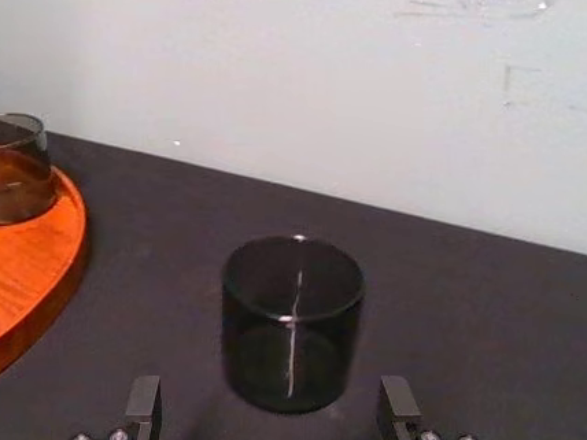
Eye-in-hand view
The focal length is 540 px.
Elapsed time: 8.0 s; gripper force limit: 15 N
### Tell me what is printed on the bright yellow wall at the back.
The wall at the back is not bright yellow but pale whitish-grey, and it has only faint marks with no readable print.

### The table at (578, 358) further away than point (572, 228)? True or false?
False

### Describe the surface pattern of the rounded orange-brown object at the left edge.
It has a streaky wood-grain pattern.

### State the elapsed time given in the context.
The elapsed time is 8.0 s.

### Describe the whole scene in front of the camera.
A dark, see-through cylindrical glass stands on a dark flat surface, with the tips of a gripper showing along the bottom edge. To the left, a similar tinted glass sits on a rounded orange-brown wooden piece that is partly out of view. A pale wall runs along the back.

